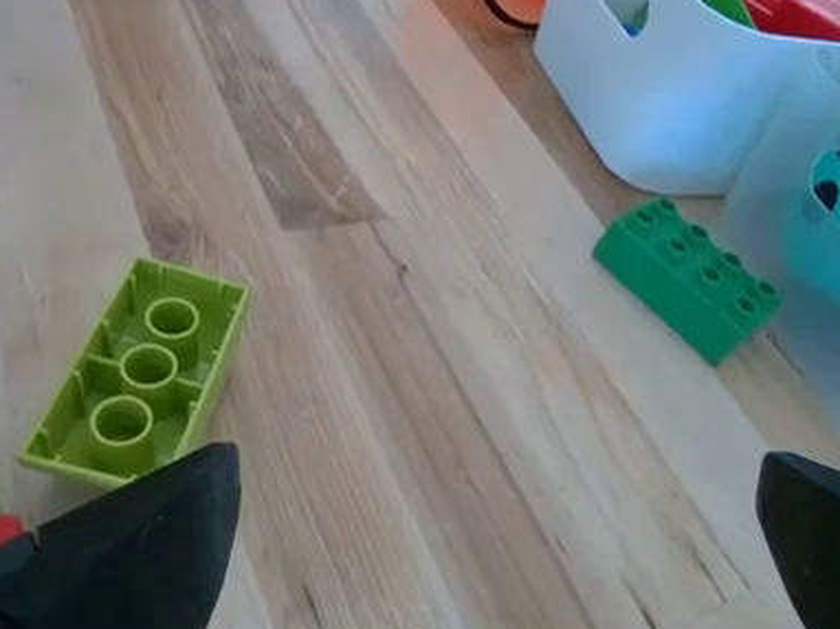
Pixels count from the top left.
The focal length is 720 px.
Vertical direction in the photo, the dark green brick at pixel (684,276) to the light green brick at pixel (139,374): down.
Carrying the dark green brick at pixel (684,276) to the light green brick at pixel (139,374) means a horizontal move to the left in the frame.
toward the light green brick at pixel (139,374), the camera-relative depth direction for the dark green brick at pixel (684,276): closer
